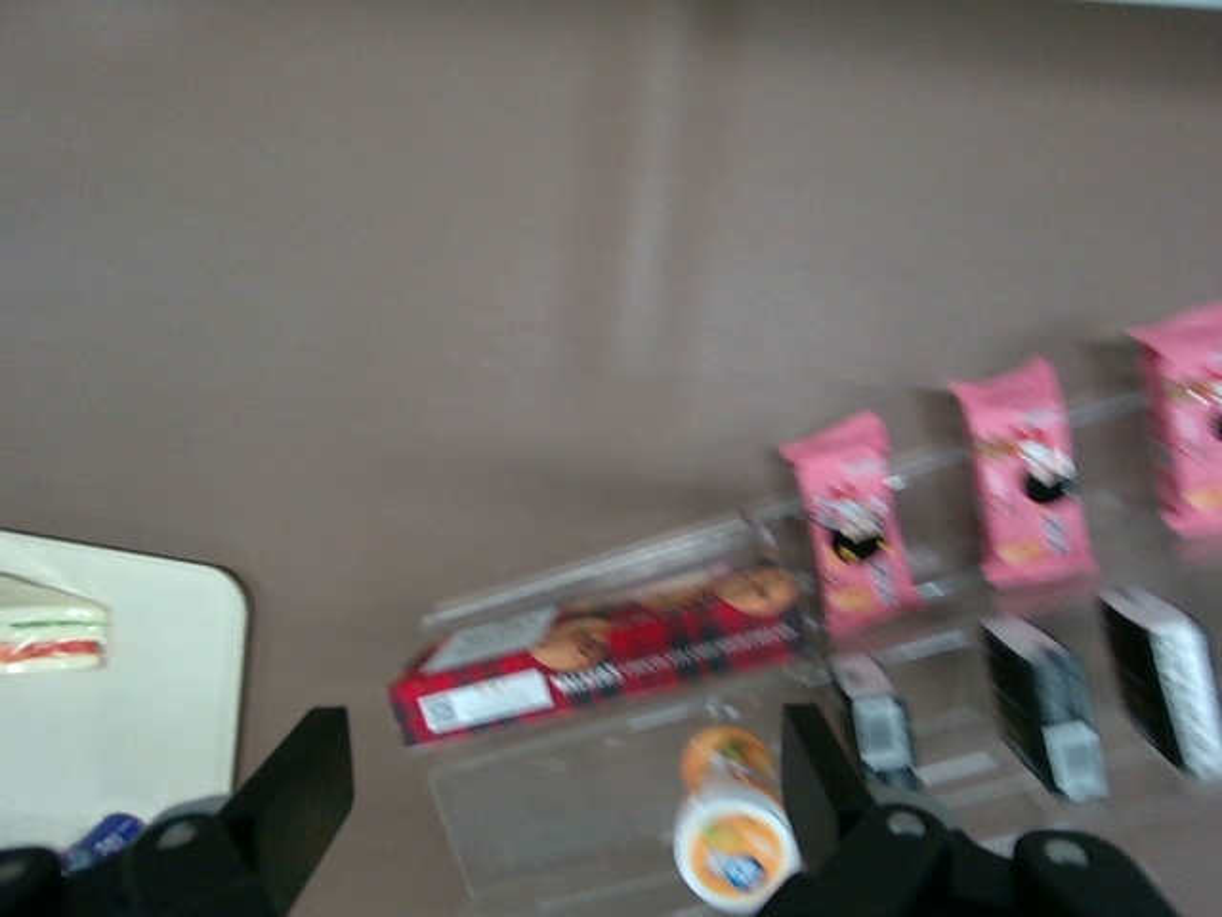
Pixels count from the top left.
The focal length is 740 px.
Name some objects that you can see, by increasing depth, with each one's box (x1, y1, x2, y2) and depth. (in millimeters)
- white orange bottle: [674, 726, 802, 915]; 343 mm
- red cookie box: [388, 564, 806, 745]; 408 mm
- pink snack packet: [951, 357, 1096, 588]; 418 mm
- pink snack packet: [779, 413, 920, 636]; 427 mm
- white tray: [0, 531, 246, 848]; 560 mm
- packaged sandwich: [0, 575, 109, 674]; 562 mm

